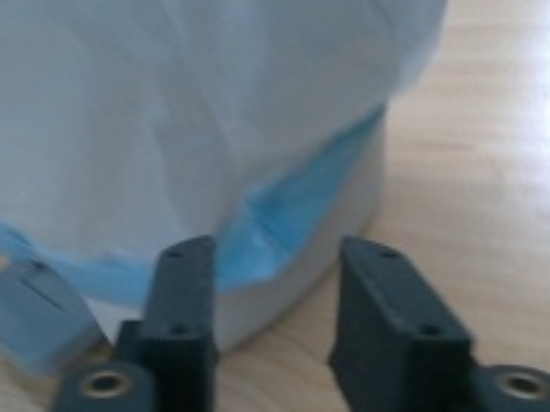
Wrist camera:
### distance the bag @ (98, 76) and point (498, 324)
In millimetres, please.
That's roughly 182 millimetres.

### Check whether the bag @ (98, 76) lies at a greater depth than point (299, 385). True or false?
false

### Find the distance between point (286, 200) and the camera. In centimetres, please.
Depth: 19.7 centimetres.

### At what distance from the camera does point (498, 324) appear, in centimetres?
Somewhere near 24.2 centimetres.

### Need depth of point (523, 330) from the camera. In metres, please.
That's 0.239 metres.

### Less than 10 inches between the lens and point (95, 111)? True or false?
true

